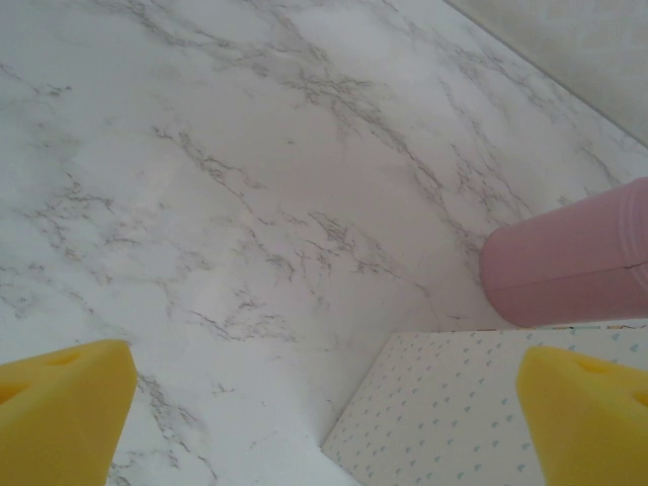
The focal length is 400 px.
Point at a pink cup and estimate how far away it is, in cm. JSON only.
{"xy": [577, 258], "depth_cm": 29.7}
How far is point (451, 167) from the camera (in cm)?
40.9
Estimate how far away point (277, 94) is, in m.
0.355
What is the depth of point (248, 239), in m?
0.313
